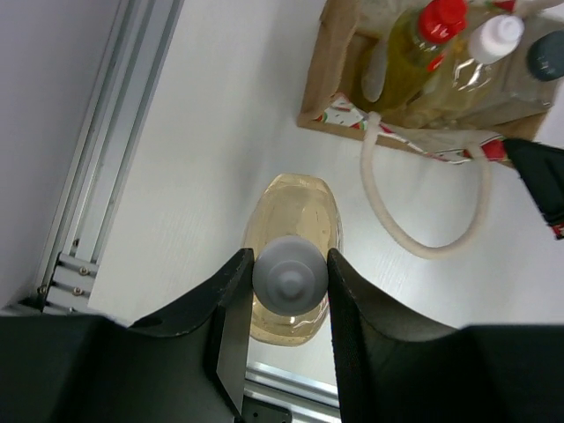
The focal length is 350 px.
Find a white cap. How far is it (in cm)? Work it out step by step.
Position in the image: (496, 39)
Endpoints: (484, 23), (508, 54)
Span in the image = sqrt((508 - 484)**2 + (54 - 23)**2) = 39 px
Actual span ~ 3.1 cm
Distance = focal length * actual span / span in the image = 350 * 3.1 / 39 = 27.8 cm
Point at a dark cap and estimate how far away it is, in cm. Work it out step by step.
Position in the image: (545, 56)
Endpoints: (545, 36), (545, 81)
Span in the image = 81 - 36 = 45 px
Actual span ~ 3.3 cm
Distance = focal length * actual span / span in the image = 350 * 3.3 / 45 = 25.7 cm
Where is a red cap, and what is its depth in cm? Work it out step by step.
Position in the image: (441, 19)
Endpoints: (419, 22), (465, 22)
Span in the image = 465 - 419 = 46 px
Actual span ~ 3.2 cm
Distance = focal length * actual span / span in the image = 350 * 3.2 / 46 = 24.3 cm
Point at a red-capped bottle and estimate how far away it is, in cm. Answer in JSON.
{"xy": [421, 33], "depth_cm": 25.8}
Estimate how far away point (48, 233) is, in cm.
45.7
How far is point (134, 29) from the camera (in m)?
0.430
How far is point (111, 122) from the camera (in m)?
0.438
